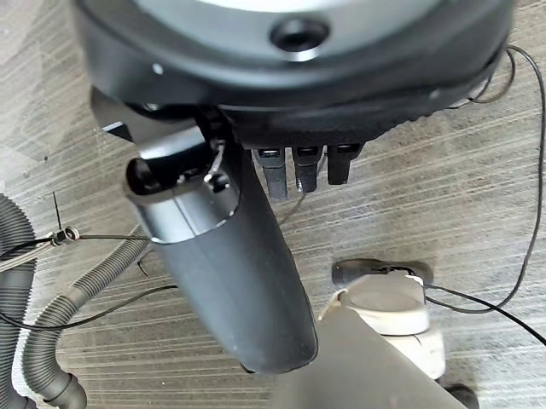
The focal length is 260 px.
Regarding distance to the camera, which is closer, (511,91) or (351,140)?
(351,140)

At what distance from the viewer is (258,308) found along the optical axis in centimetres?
8.5

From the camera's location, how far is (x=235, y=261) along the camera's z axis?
0.244 ft

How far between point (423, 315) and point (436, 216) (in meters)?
0.318

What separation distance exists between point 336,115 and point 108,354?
1047 mm

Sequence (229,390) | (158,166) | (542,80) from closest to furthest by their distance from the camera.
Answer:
(158,166) < (542,80) < (229,390)

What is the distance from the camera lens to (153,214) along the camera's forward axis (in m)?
0.063

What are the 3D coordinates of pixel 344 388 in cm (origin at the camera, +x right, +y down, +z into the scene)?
(3.9, 9.6, 14.2)

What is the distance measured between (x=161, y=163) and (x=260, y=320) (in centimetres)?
5.9

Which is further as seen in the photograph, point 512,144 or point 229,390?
point 229,390

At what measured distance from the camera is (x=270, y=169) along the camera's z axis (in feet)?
0.447

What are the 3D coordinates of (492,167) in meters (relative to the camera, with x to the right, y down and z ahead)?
(0.414, -0.088, 0.486)

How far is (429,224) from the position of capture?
0.521 m

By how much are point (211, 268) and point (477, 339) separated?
638mm

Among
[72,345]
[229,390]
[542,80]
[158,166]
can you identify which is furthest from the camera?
[72,345]

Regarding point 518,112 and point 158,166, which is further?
point 518,112

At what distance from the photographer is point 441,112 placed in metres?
0.513

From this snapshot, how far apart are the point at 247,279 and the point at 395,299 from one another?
0.284 meters

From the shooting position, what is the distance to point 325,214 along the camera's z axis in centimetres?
58.8

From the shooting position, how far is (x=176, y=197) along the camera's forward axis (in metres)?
0.061

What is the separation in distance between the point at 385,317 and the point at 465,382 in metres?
0.424

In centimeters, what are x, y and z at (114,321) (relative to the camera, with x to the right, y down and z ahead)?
(-49.7, 34.0, 81.5)

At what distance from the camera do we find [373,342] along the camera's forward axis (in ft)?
0.612
